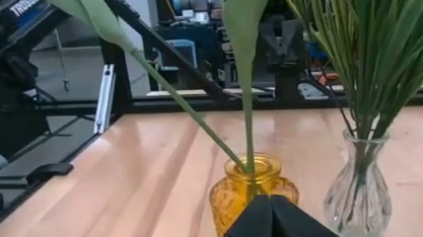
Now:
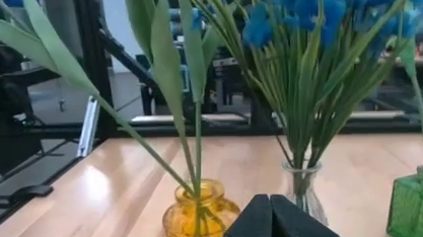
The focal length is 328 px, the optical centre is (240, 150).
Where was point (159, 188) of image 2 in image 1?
[187, 166]
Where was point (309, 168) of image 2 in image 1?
[375, 139]
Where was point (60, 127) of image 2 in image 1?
[73, 103]
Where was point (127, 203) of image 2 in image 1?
[155, 181]
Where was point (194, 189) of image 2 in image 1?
[247, 164]
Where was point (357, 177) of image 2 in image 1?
[399, 152]
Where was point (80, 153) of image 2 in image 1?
[97, 129]
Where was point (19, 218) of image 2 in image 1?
[41, 198]
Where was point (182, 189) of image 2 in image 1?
[232, 164]
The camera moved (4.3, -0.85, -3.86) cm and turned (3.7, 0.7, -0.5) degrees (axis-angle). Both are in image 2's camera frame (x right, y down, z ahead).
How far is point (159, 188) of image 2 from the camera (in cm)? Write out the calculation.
Same point in image 1: (187, 166)
Lens distortion: small
Without the rotation = (187, 166) rotated by (-3.7, -0.7, 0.5) degrees = (182, 187)
Disparity in x = 182 - 159 = 23 px
Pixels from centre = 182 - 240 = -58 px
Depth = (focal length · move right - pixels from centre · move ahead) / disparity = (328 · 4.3 - (-58) · (-3.86)) / 23 = (1410.4 - 223.88) / 23 = 1186.52 / 23 = 51.6 cm
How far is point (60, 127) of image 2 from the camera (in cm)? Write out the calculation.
Same point in image 1: (73, 103)
Lens distortion: small
Without the rotation = (73, 103) rotated by (-3.7, -0.7, 0.5) degrees = (69, 123)
Disparity in x = 69 - 60 = 9 px, too small to triangulate
Depth by eye ≈ 79.8 cm
